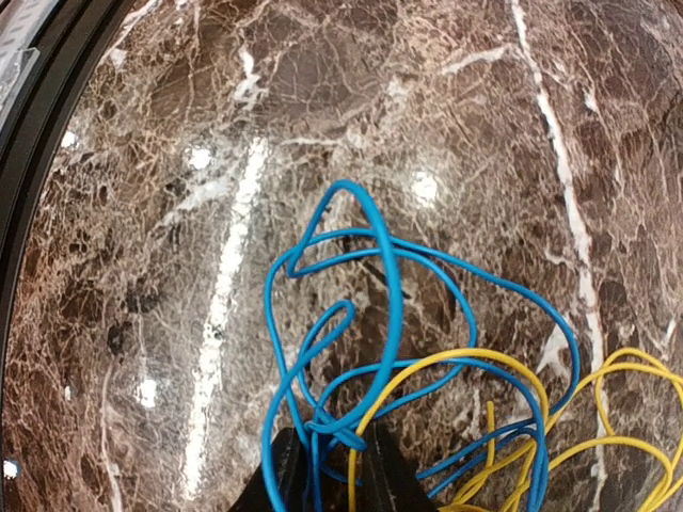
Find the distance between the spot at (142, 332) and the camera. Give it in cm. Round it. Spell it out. eleven centimetres
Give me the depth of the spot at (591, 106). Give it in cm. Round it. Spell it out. eleven centimetres
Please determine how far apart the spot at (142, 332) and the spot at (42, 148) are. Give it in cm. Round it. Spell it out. ten centimetres
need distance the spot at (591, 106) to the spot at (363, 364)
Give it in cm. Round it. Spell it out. thirteen centimetres
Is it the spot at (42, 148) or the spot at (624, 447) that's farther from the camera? the spot at (42, 148)
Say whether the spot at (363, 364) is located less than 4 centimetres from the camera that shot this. nope
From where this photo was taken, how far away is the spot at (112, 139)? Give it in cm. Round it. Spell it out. twelve centimetres
